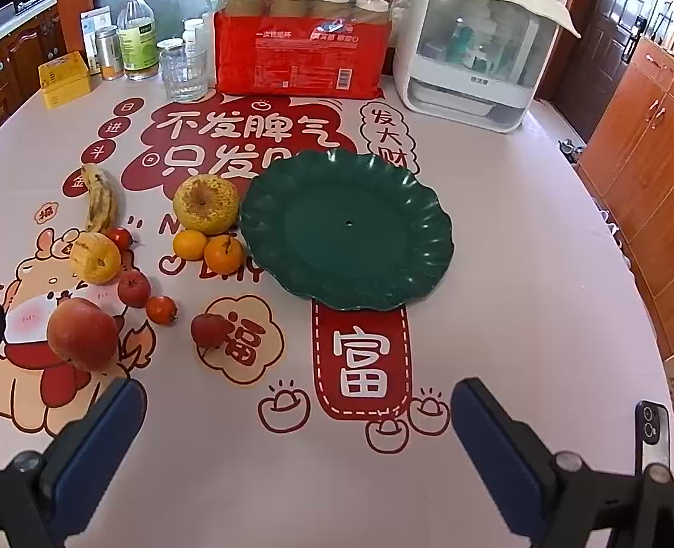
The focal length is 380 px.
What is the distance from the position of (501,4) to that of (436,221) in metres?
0.403

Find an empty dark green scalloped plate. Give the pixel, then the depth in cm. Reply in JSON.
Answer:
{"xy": [345, 228], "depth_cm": 42.5}

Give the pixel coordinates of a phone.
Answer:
(653, 440)

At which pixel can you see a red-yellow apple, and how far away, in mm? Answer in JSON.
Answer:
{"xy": [82, 335], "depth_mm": 255}

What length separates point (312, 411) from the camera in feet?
1.014

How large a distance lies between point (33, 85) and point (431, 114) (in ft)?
5.965

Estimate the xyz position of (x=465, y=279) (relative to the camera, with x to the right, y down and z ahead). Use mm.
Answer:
(149, 7, 422)

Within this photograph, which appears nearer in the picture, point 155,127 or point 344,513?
point 344,513

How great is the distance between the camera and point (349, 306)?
343 mm

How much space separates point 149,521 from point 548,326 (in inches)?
18.07

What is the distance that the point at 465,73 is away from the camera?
538 mm

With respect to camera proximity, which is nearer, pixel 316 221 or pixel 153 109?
pixel 316 221

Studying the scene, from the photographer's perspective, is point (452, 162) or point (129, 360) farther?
point (452, 162)

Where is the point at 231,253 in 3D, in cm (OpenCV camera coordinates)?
(-10.1, -2.0, 35.4)

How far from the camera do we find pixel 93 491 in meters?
0.067

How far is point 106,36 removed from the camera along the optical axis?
0.521m

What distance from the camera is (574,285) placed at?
0.452m

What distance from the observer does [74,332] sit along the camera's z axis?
25.2 centimetres

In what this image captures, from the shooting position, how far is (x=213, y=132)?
1.680 feet

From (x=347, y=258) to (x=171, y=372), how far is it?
212 millimetres
